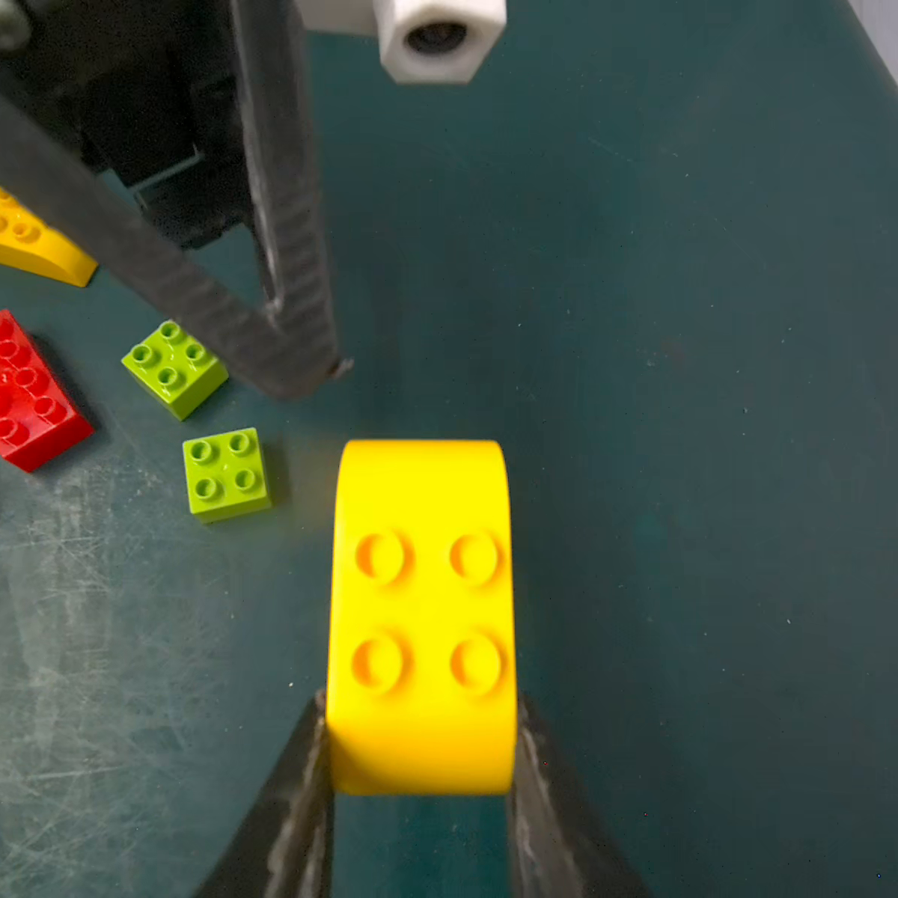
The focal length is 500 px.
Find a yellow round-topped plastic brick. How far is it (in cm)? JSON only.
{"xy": [423, 640], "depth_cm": 8.6}
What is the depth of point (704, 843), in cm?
22.3
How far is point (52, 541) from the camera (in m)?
0.227
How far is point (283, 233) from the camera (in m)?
0.084
